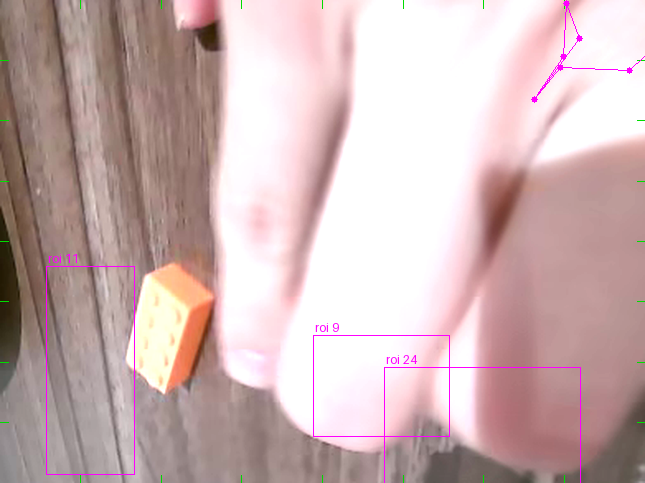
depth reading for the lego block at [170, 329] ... 16cm
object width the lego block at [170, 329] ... 2cm
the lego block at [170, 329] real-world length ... 4cm
